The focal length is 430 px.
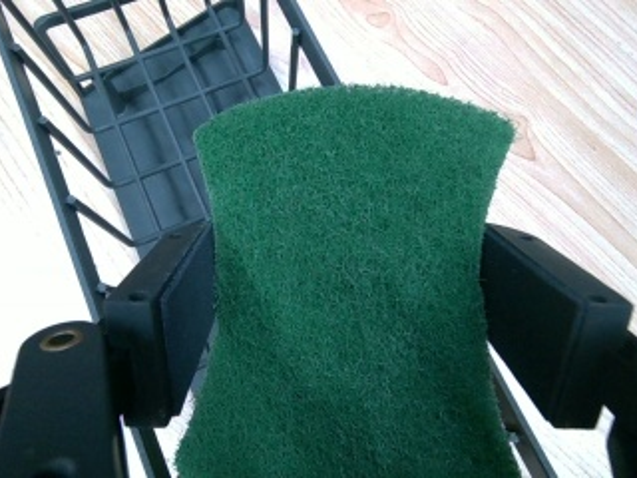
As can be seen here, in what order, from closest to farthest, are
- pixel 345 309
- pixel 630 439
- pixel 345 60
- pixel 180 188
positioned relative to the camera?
pixel 630 439 < pixel 345 309 < pixel 180 188 < pixel 345 60

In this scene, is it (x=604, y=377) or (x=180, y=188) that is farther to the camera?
(x=180, y=188)

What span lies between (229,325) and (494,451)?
0.182ft

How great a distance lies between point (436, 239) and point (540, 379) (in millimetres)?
31

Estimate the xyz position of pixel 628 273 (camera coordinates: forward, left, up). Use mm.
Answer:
(237, -169, -19)

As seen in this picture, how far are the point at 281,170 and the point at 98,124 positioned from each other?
0.560 feet

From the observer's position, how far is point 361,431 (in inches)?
3.14

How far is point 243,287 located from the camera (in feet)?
0.289

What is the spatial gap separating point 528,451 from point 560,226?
0.531 feet

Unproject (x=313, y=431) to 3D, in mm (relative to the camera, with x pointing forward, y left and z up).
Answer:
(80, 1, -36)

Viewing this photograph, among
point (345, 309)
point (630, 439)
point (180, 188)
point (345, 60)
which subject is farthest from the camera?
point (345, 60)

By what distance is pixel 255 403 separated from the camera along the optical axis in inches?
3.26

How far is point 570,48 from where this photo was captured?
272 millimetres

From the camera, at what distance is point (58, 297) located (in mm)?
207

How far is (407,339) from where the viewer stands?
0.084 metres

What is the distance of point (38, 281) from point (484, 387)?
0.690ft

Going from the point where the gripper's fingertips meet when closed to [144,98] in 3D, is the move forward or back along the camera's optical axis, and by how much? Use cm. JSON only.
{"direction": "forward", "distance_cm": 10.9}

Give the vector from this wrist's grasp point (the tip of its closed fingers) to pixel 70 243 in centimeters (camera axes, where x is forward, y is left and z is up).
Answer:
(0.3, 7.4, 0.5)

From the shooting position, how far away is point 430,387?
0.082 metres

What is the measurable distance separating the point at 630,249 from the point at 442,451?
222 millimetres

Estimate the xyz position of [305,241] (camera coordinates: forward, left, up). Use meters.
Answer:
(0.087, 0.003, -0.001)

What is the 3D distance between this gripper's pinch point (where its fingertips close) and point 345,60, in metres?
0.181

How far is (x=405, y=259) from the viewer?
86 mm

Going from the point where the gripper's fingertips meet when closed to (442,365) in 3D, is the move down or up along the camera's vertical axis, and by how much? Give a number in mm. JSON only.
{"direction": "down", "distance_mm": 18}

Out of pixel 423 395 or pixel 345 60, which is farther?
pixel 345 60

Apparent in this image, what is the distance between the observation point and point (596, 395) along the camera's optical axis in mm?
71

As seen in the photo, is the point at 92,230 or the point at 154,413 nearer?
the point at 154,413
